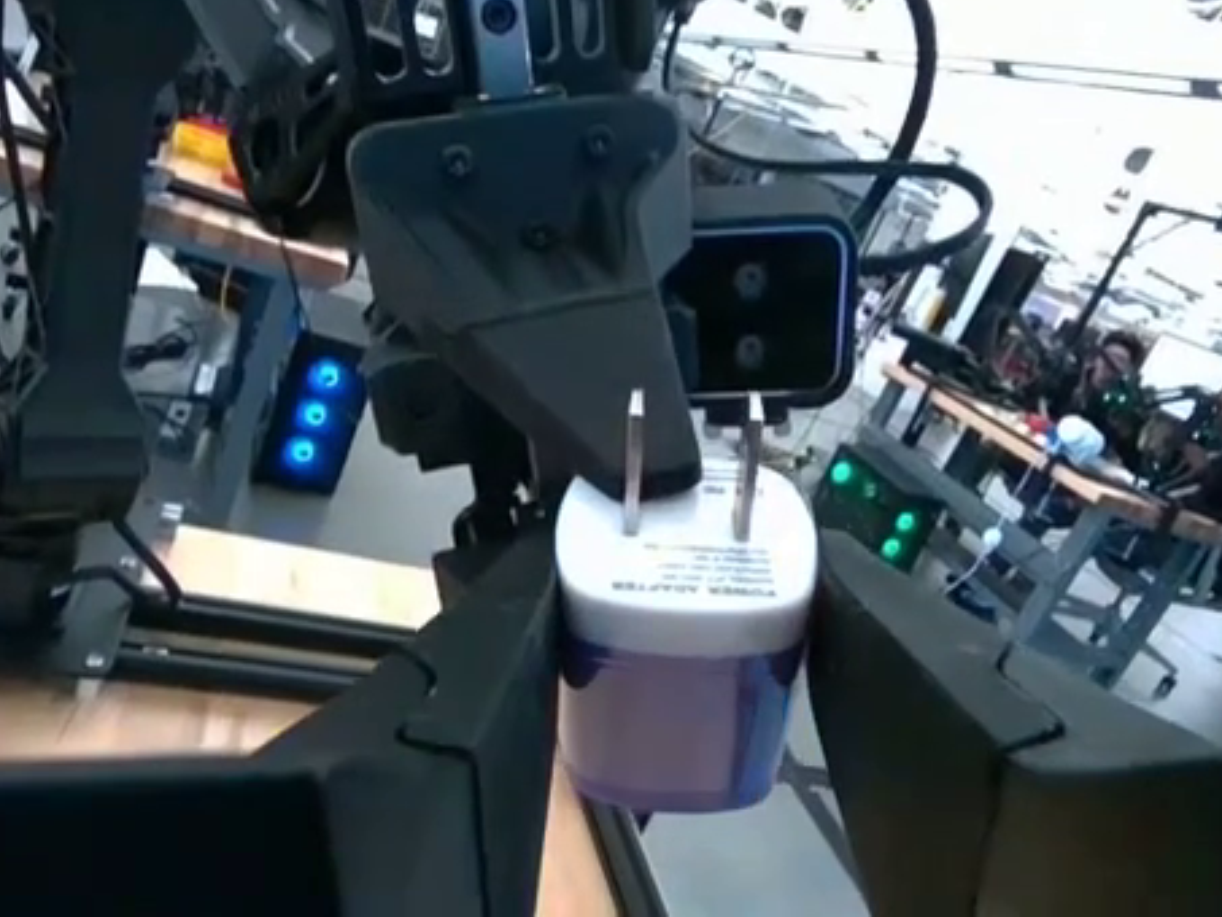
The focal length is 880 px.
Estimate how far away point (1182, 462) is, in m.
3.302
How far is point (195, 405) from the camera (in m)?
2.280
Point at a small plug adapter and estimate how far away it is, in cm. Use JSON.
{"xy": [678, 632], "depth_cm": 9.2}
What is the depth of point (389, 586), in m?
0.732
